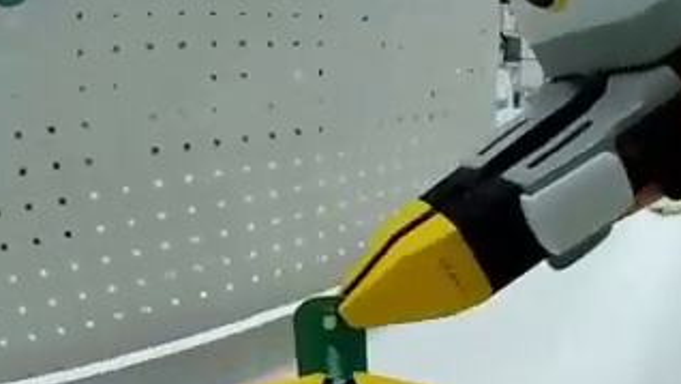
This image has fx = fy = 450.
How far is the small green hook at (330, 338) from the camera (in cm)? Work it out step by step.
True size: about 2.3 cm
Edges: (294, 338), (365, 338)
Size in pixels = 365 - 294 = 71 px
Distance = focal length * true size / size in pixels = 450 * 2.3 / 71 = 14.6 cm
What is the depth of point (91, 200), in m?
0.297
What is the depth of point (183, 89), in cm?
32.6
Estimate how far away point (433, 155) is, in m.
0.519
